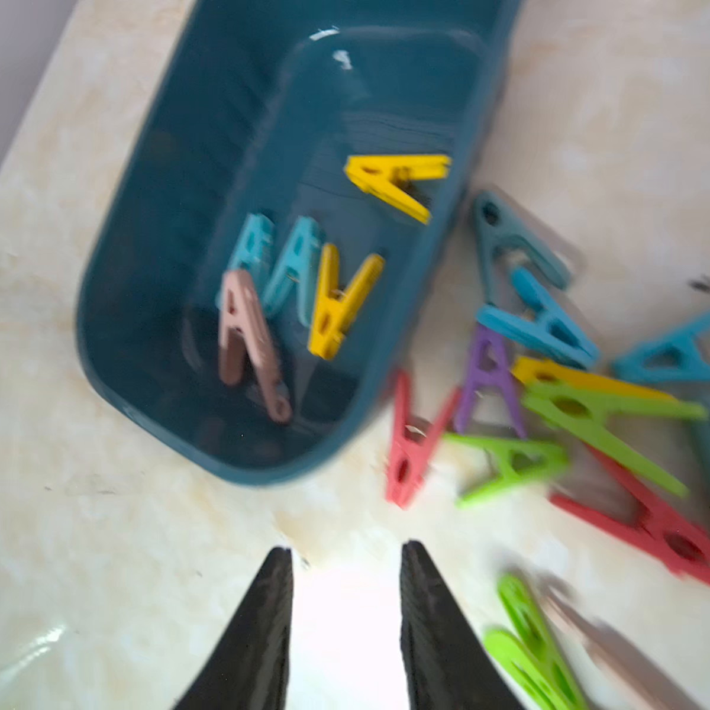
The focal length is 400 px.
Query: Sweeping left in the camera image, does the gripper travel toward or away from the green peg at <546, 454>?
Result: away from
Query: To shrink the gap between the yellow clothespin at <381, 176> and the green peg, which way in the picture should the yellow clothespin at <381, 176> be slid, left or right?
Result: right
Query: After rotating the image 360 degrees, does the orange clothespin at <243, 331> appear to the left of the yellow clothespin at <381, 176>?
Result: yes
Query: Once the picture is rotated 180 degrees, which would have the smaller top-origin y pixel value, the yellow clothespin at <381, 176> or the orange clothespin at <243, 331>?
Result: the orange clothespin
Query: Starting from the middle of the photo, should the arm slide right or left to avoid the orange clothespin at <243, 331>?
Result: right
